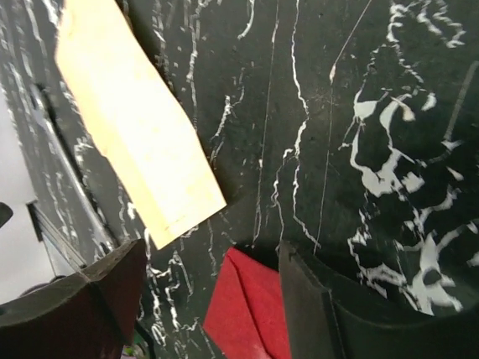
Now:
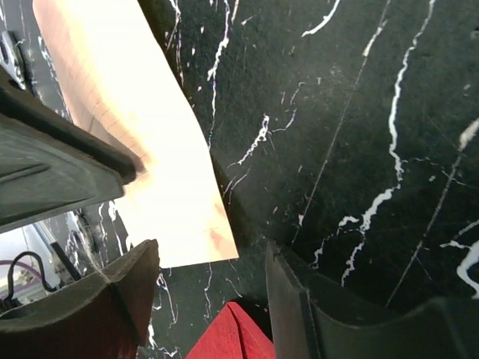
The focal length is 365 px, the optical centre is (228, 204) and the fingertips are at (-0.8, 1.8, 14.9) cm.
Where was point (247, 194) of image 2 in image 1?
[225, 157]
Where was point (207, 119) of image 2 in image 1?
[191, 110]
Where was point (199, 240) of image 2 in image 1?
[198, 204]
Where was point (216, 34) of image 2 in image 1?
[188, 49]
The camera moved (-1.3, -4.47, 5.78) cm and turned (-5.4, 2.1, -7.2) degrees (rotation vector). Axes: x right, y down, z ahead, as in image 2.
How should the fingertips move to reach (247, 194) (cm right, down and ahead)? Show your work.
Match in image 1: (225, 157)
Lens distortion: small
Corrected for the turn = (225, 157) rotated by (5.4, -2.1, 7.2) degrees = (220, 121)
Shift in y = 121 - 194 = -73 px
Pixels from centre = 121 - 204 = -83 px
Depth = (focal length × move down - pixels from centre × move ahead) / shift = (365 × (-4.47) - (-83) × 5.78) / (-73) = (-1631.55 - (-479.74)) / (-73) = -1151.81 / (-73) = 15.8 cm
Right of the camera = (x - centre x) × depth / focal length = (247 - 228) × 15.8 / 365 = 0.8 cm
Down from the camera = (y - centre y) × depth / focal length = (194 - 204) × 15.8 / 365 = -0.4 cm
From the fingertips = (right, down, depth) - fingertips = (0.8, -0.4, 15.8) - (-0.8, 1.8, 14.9) = (1.6, -2.2, 0.9) cm
If I closed now, would that point be between the fingertips? no
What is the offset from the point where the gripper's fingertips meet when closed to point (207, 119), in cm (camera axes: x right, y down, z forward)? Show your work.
Match in image 1: (191, 110)
Lens distortion: small
Corrected for the turn = (191, 110) rotated by (5.4, -2.1, 7.2) degrees = (191, 67)
Shift in y = 67 - 119 = -52 px
Pixels from centre = 67 - 204 = -137 px
Depth = (focal length × move down - pixels from centre × move ahead) / shift = (365 × (-4.47) - (-137) × 5.78) / (-52) = (-1631.55 - (-791.86)) / (-52) = -839.69 / (-52) = 16.1 cm
Right of the camera = (x - centre x) × depth / focal length = (207 - 228) × 16.1 / 365 = -0.9 cm
Down from the camera = (y - centre y) × depth / focal length = (119 - 204) × 16.1 / 365 = -3.7 cm
From the fingertips = (right, down, depth) - fingertips = (-0.9, -3.7, 16.1) - (-0.8, 1.8, 14.9) = (-0.1, -5.5, 1.2) cm
If I closed now, would that point be between the fingertips? no
